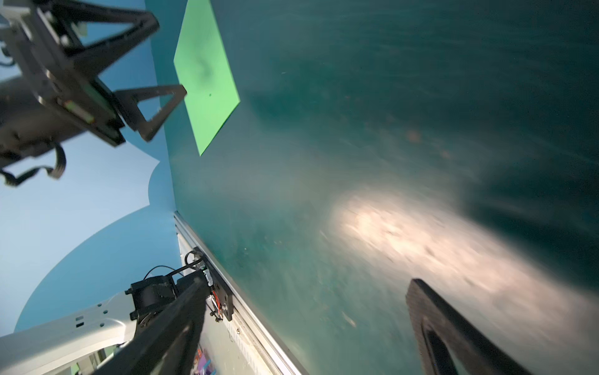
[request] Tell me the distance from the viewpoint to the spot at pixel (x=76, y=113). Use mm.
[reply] 187 millimetres
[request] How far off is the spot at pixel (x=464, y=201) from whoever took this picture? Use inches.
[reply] 4.5 inches
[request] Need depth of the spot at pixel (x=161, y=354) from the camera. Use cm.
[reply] 6.9 centimetres
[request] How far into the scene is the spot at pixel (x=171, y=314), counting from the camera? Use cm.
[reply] 7.4 centimetres
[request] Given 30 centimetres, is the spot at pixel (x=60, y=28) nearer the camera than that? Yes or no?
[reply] yes
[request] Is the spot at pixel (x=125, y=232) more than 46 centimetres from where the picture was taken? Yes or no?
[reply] yes
